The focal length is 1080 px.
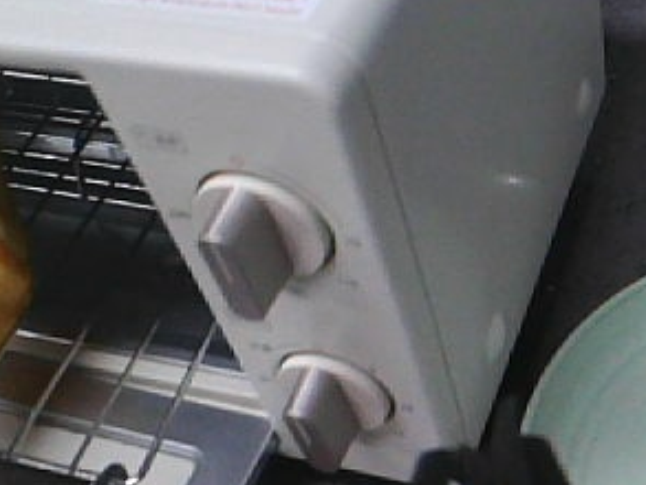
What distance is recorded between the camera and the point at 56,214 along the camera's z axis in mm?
482

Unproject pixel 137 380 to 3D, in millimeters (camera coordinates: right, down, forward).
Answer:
(-64, 48, 392)

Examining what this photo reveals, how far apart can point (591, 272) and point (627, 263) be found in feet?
0.048

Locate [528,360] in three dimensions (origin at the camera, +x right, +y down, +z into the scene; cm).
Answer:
(7.7, 4.5, 40.6)

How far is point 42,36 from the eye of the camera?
0.822ft

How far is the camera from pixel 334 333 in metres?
0.297

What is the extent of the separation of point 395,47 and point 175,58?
1.89 inches

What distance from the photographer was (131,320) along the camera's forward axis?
0.420 m

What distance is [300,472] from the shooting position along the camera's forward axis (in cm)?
39.8

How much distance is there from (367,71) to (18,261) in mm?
175

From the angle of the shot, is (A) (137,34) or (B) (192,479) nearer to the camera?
(A) (137,34)

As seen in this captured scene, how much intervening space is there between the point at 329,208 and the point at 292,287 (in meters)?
0.038

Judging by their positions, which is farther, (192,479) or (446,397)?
(192,479)

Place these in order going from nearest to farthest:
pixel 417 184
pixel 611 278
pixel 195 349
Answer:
pixel 417 184, pixel 195 349, pixel 611 278

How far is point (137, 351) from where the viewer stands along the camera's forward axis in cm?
39.7

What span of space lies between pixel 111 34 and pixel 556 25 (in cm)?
17.3

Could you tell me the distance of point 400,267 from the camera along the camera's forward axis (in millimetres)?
270

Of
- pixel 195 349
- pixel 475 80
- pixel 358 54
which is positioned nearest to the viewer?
pixel 358 54

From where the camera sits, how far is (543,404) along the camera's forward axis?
36.0 cm

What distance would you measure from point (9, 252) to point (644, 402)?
218mm

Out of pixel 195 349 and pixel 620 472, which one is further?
pixel 195 349

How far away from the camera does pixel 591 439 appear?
36.2 centimetres

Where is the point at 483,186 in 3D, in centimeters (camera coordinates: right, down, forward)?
(4.7, -1.7, 31.5)
